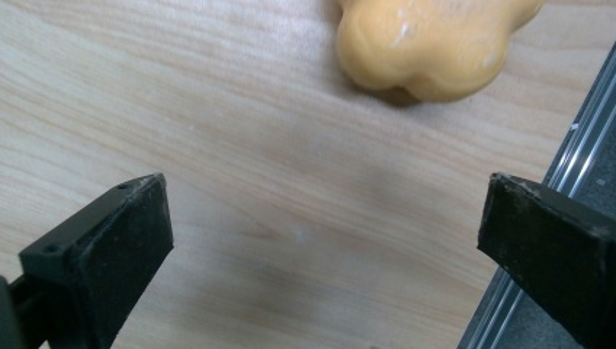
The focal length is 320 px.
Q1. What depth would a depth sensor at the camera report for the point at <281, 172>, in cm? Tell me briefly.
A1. Roughly 12.5 centimetres.

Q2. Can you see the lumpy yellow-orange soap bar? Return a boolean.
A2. True

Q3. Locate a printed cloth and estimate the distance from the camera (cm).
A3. The camera can't see the printed cloth from here.

